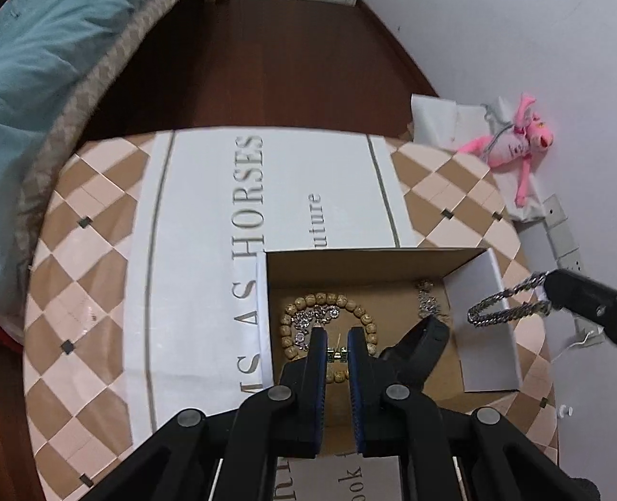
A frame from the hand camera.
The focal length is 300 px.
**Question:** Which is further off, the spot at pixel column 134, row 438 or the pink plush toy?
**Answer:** the pink plush toy

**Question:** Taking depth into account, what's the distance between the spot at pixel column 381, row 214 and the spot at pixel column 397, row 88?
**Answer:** 1202 mm

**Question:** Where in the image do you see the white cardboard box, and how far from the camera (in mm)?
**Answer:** column 485, row 356, 200 mm

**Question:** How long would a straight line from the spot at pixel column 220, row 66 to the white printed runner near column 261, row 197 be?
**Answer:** 1119 mm

